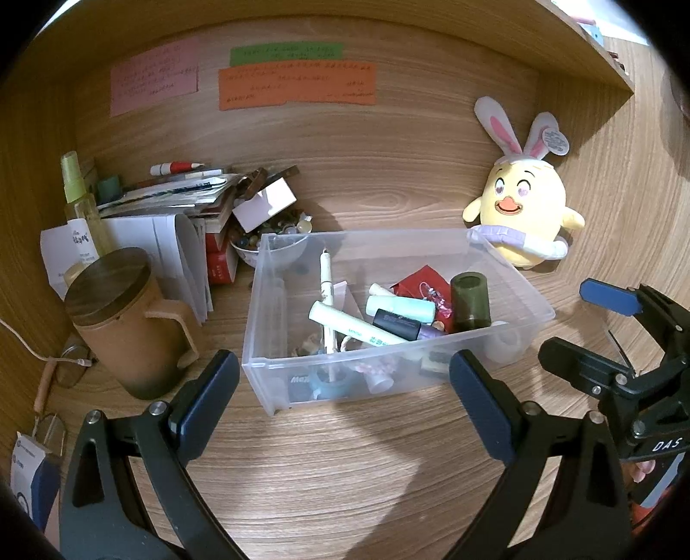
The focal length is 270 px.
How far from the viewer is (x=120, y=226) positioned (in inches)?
7.10

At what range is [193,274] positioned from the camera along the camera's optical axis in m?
0.24

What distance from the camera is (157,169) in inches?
10.90

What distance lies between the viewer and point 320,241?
280 millimetres

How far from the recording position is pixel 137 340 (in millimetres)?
150

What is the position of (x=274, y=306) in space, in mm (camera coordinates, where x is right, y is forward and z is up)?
(-72, 265, -29)

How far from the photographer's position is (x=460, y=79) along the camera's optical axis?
295 mm

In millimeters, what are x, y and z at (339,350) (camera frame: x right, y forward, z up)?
(-4, 208, -58)

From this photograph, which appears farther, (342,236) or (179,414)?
(342,236)

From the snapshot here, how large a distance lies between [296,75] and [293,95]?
0.03 m

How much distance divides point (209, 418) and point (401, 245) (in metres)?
0.27

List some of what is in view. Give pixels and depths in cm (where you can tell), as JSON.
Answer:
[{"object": "soft yellow chick plush", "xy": [523, 211], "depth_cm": 30.7}, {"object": "clear plastic bin", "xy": [509, 262]}, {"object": "brown matte mug", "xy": [129, 327], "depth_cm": 14.0}, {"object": "wood-grain desk", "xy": [345, 465], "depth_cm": 16.1}]

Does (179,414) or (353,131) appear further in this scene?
(353,131)

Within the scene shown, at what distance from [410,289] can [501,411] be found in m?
0.22

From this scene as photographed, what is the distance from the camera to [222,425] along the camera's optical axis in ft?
0.58

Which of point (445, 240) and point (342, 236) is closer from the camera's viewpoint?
point (342, 236)

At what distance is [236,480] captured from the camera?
141mm

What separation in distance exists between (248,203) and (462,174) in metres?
0.34
